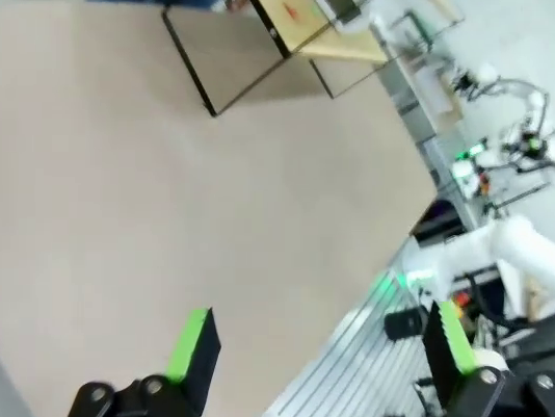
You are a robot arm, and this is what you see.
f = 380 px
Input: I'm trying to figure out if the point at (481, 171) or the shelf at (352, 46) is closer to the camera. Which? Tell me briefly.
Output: The shelf at (352, 46) is the nearer one.
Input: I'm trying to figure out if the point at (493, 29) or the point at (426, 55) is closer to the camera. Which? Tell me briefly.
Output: The point at (426, 55) is the nearer one.
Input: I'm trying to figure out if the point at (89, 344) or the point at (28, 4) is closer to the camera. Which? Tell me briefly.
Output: The point at (89, 344) is the nearer one.
